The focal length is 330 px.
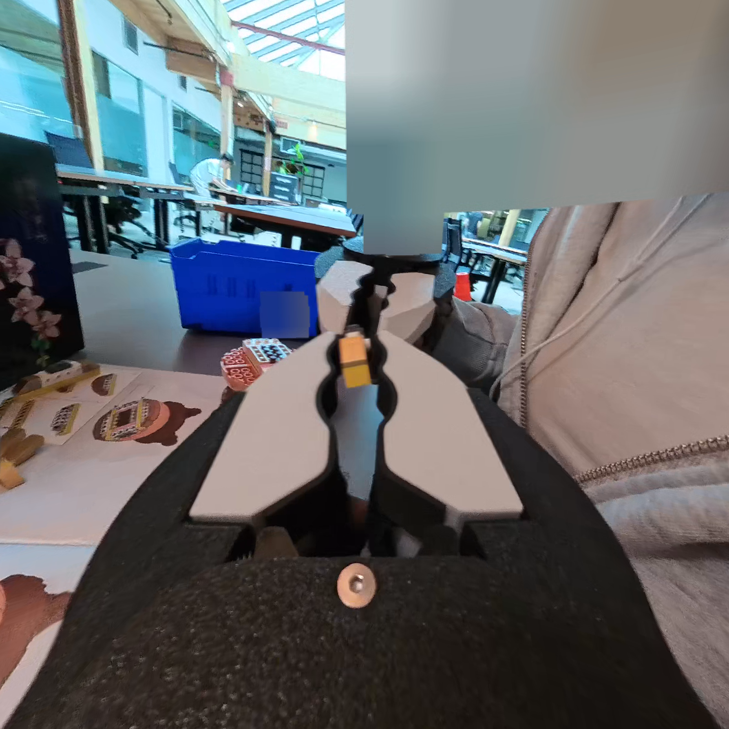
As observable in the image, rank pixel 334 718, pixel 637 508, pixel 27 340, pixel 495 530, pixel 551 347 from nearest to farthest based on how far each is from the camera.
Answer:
pixel 334 718
pixel 495 530
pixel 637 508
pixel 551 347
pixel 27 340

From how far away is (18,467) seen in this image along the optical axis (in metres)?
0.204

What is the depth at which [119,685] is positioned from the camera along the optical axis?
1.62 inches

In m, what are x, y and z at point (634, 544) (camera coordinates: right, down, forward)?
(0.109, 0.073, 0.138)

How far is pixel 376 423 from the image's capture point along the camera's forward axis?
0.330 meters

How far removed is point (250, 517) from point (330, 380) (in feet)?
0.152

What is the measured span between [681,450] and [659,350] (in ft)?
0.154

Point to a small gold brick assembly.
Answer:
(354, 364)

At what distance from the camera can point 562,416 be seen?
19.6 centimetres

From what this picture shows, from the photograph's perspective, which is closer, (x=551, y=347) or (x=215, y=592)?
(x=215, y=592)

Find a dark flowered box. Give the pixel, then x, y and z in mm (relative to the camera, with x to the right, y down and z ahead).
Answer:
[8,262], at (-277, -79, 247)

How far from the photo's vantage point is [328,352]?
112 mm

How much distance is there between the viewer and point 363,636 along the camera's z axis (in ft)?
0.149

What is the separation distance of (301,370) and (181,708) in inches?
2.93

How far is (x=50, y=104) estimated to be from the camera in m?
3.940

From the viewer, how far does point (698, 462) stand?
0.413 ft

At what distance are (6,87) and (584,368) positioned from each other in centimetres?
634.5

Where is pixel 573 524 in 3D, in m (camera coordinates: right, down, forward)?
(0.039, 0.029, 0.062)

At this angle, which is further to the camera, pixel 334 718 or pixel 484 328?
pixel 484 328
